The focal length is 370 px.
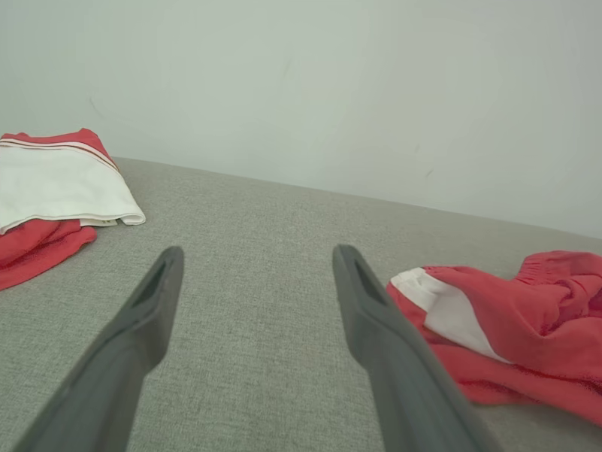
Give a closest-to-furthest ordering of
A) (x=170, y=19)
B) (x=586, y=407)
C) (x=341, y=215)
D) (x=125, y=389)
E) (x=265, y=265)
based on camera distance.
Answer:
(x=125, y=389) < (x=586, y=407) < (x=265, y=265) < (x=341, y=215) < (x=170, y=19)

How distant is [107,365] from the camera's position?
6.4 cm

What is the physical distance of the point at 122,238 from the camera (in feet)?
0.99

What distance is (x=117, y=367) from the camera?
0.07 metres

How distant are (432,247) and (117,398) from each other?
1.197 ft

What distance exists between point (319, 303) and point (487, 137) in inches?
20.18

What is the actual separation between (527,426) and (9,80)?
0.84 m

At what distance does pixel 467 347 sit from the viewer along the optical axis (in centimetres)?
24.1

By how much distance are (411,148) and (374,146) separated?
62mm

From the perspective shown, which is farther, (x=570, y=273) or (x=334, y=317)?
(x=570, y=273)

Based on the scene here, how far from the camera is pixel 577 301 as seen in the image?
0.868 feet

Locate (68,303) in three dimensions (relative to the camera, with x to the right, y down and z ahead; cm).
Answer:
(-16.2, 5.4, 23.1)

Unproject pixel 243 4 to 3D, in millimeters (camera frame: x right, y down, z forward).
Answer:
(-86, -334, 552)

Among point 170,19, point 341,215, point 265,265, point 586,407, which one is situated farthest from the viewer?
point 170,19

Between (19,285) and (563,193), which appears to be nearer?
(19,285)

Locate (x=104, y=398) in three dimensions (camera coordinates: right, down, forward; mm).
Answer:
(-35, 31, 59)

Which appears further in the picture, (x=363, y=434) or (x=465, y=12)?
(x=465, y=12)

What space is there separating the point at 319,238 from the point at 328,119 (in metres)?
0.33

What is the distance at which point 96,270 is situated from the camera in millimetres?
262

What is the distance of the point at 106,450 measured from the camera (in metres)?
0.06

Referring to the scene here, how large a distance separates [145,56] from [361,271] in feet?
2.04

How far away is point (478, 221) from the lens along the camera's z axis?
0.48 metres

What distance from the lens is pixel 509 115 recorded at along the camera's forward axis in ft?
2.06
